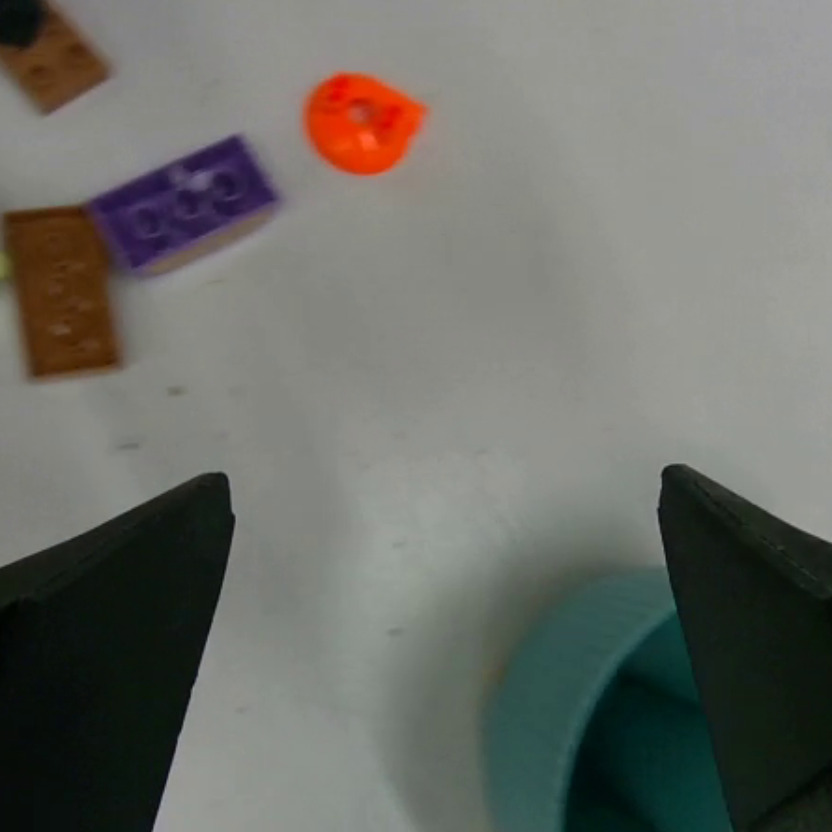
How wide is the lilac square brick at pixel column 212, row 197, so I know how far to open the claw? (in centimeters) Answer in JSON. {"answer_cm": 4}
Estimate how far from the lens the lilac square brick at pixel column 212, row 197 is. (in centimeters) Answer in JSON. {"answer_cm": 28}
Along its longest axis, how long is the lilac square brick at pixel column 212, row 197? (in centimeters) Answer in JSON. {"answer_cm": 6}
